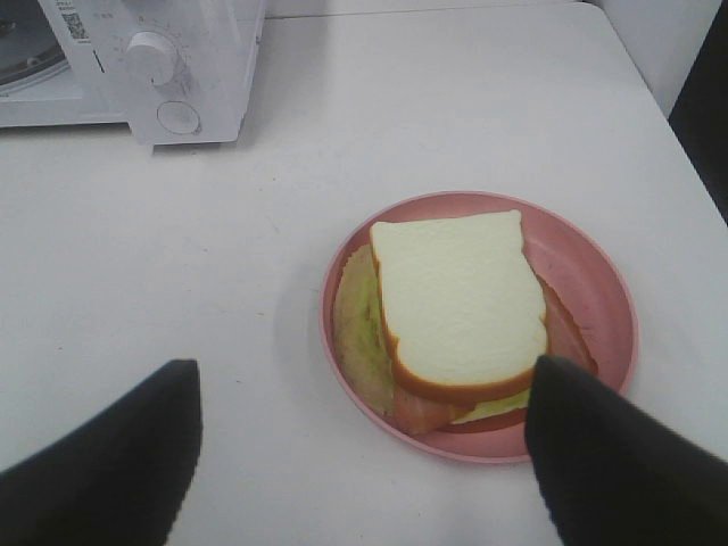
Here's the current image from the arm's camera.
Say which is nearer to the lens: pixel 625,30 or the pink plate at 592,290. pink plate at 592,290
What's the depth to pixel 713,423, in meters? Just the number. 0.362
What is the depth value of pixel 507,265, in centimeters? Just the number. 37.4
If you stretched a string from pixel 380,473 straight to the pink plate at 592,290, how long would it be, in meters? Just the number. 0.197
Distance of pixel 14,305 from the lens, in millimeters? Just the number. 438
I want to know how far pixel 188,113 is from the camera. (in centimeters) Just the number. 49.4
